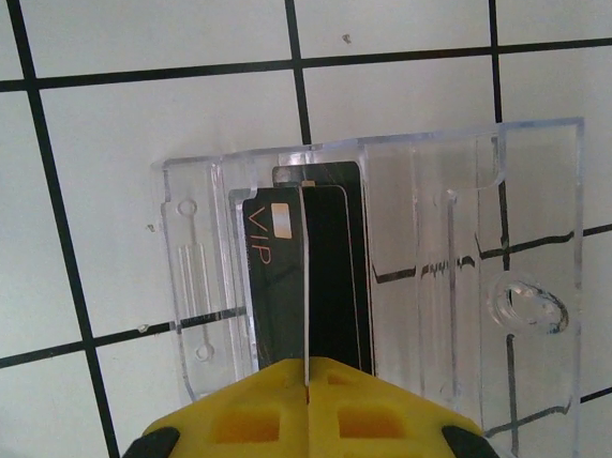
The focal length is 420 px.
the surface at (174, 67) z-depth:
16.1 cm
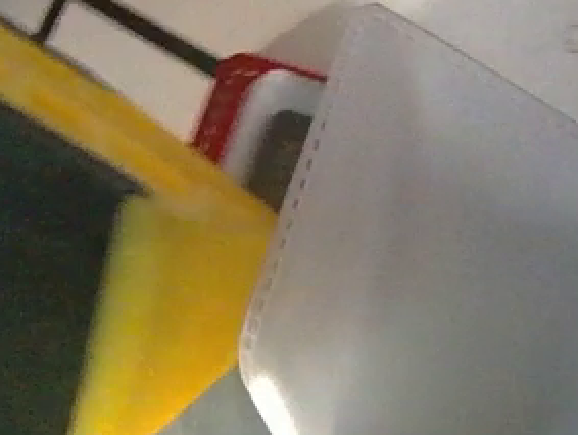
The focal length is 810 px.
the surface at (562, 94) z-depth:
11.6 cm
